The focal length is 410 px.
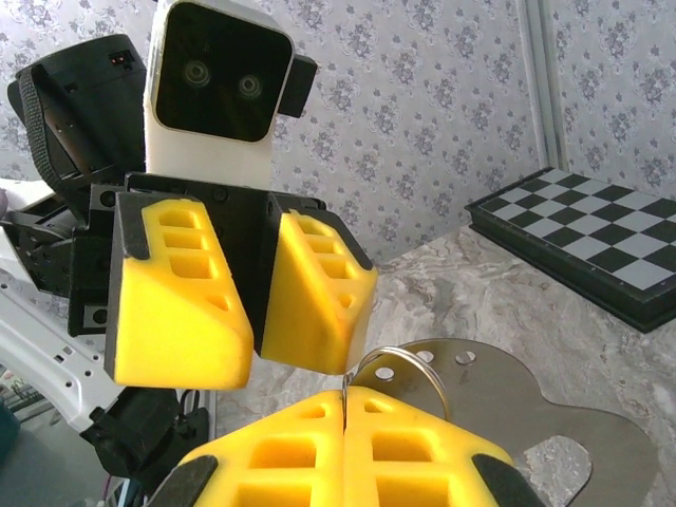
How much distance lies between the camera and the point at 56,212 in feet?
0.879

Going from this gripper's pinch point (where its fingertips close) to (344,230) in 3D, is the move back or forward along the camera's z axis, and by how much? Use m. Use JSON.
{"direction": "forward", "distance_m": 0.064}

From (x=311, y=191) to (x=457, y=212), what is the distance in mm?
301

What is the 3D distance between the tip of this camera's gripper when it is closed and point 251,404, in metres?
0.515

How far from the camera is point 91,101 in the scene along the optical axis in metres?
0.190

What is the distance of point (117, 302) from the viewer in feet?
0.335

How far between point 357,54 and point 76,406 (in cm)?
61.1

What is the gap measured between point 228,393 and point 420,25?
0.652 meters

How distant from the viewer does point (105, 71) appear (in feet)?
0.628

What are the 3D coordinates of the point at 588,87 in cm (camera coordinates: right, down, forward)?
(41.4, -27.7, 67.7)

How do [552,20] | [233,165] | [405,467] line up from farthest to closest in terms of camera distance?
[552,20] → [233,165] → [405,467]

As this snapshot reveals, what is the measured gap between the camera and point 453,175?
78.7 centimetres

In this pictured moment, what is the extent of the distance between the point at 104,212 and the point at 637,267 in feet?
1.736

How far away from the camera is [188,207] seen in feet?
0.427

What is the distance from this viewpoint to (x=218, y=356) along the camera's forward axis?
0.310ft

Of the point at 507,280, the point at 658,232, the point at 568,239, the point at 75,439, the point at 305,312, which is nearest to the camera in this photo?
the point at 305,312

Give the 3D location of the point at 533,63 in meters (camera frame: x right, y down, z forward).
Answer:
(0.347, -0.339, 0.729)

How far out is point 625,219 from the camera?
0.544m

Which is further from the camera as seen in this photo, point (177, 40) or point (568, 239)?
point (568, 239)

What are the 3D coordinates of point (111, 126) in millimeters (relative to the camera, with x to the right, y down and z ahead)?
(-109, -61, 196)

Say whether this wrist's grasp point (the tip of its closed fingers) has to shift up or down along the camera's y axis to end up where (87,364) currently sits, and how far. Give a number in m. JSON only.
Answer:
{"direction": "down", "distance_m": 0.076}

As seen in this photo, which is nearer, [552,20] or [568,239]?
[568,239]

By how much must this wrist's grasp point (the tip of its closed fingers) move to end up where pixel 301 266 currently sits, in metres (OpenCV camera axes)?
(-0.013, -0.031, 0.039)

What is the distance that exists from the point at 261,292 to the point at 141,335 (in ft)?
0.224

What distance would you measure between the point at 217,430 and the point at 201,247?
1.654ft

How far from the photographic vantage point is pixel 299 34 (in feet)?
2.071
